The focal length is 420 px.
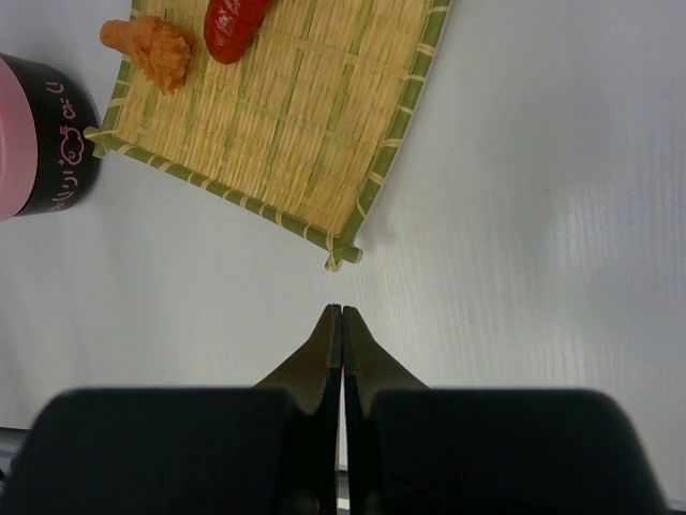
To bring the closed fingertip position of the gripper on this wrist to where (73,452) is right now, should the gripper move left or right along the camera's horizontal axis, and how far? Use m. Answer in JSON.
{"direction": "left", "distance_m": 0.019}

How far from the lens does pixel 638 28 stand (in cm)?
18.5

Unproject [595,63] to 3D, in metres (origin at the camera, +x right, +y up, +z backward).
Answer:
(0.116, 0.092, -0.193)

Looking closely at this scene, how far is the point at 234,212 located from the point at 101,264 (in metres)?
0.155

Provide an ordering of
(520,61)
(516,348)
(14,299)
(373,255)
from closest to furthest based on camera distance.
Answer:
(520,61)
(516,348)
(373,255)
(14,299)

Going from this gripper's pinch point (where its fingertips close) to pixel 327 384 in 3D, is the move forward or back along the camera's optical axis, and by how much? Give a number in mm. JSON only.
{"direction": "back", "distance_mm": 67}

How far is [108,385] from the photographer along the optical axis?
15.46 inches

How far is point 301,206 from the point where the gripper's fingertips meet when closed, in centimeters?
12.4

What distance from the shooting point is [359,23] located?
0.228 metres

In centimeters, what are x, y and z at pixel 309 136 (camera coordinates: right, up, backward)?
(-2.3, 7.5, -25.2)

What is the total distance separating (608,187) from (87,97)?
365 mm

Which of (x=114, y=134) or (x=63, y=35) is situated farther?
(x=63, y=35)

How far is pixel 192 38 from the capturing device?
10.47 inches

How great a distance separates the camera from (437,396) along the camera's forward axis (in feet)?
0.113

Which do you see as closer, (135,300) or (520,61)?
(520,61)

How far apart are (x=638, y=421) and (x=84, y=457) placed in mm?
262

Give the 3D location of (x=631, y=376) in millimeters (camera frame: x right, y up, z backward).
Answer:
(147, -59, -214)

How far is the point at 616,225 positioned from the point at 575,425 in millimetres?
207

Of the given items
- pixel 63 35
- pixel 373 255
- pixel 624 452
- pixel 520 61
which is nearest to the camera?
pixel 624 452

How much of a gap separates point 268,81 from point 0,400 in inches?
19.57

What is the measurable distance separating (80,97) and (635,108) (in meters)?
0.363

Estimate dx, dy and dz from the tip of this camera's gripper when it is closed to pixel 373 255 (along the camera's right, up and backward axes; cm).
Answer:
(1.8, 2.3, -10.8)

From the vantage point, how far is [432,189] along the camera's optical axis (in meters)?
0.235

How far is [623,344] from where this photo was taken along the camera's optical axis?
8.36 inches

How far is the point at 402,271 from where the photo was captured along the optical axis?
25.2 cm

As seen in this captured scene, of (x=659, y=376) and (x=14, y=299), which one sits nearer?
(x=659, y=376)

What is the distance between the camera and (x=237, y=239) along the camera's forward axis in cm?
29.6
